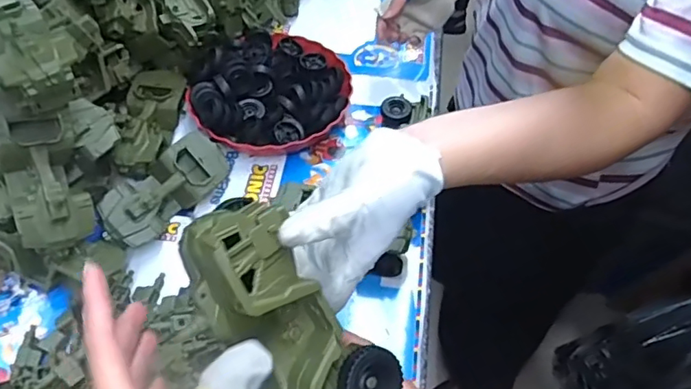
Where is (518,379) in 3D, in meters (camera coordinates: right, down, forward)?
(0.414, 0.440, 1.315)

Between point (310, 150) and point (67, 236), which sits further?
point (310, 150)

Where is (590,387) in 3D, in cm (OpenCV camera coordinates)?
(52.2, 41.1, 117.6)

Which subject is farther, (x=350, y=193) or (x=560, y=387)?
(x=560, y=387)

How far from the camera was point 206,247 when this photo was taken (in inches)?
12.09

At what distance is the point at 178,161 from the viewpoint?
0.738 meters

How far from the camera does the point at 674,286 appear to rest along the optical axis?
125.5cm

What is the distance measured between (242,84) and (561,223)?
35.60 inches

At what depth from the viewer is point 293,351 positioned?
347 millimetres

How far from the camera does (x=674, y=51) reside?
1.357 ft

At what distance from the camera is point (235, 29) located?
87.3 centimetres

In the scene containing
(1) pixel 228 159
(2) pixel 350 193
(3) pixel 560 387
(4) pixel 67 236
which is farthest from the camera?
(3) pixel 560 387

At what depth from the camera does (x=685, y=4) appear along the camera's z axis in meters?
0.400

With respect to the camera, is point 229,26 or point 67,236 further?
point 229,26

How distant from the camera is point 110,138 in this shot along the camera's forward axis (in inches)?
26.85

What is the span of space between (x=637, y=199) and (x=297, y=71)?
841mm

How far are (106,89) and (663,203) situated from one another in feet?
3.678

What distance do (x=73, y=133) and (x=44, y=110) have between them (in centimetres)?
7.1

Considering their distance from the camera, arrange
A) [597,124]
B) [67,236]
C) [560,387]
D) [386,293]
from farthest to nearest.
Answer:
[560,387] → [386,293] → [67,236] → [597,124]

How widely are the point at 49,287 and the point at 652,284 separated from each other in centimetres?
124.3

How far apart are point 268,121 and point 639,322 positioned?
33.85 inches

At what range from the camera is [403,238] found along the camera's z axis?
669 mm

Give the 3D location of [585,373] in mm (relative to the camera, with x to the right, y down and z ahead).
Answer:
(522, 389, 1199)
